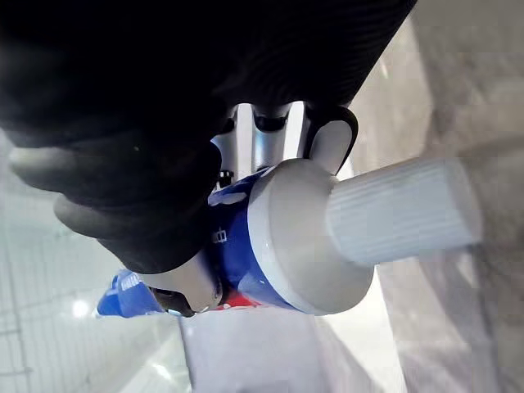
Before the grasp: does the white ribbed cap @ <412, 208> fit within a 1 cm grip aperture? Write 1 for yes and 0 for no.
Answer:
0
The white ribbed cap @ <412, 208> — depth? A rough figure will do.
Answer:
roughly 6 cm
